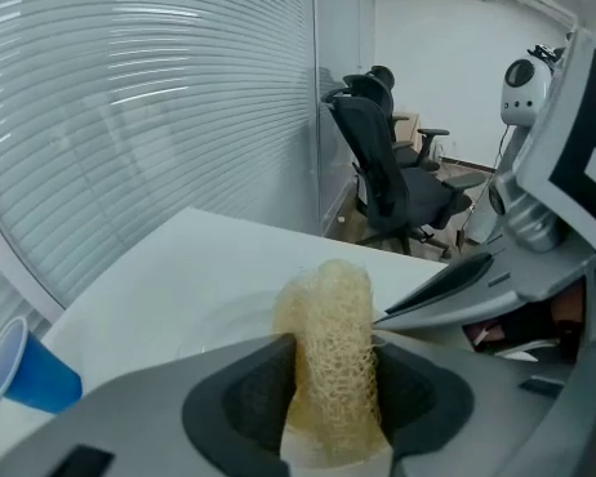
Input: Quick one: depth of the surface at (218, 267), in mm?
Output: I'd say 212 mm.
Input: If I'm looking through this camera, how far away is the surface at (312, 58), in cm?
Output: That's 67.8 cm.
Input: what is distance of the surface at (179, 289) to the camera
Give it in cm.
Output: The surface at (179, 289) sits about 19.2 cm away.
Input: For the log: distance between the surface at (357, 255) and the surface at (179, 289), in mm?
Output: Roughly 195 mm in a straight line.
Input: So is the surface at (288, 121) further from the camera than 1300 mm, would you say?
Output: no
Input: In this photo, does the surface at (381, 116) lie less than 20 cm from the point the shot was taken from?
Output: no
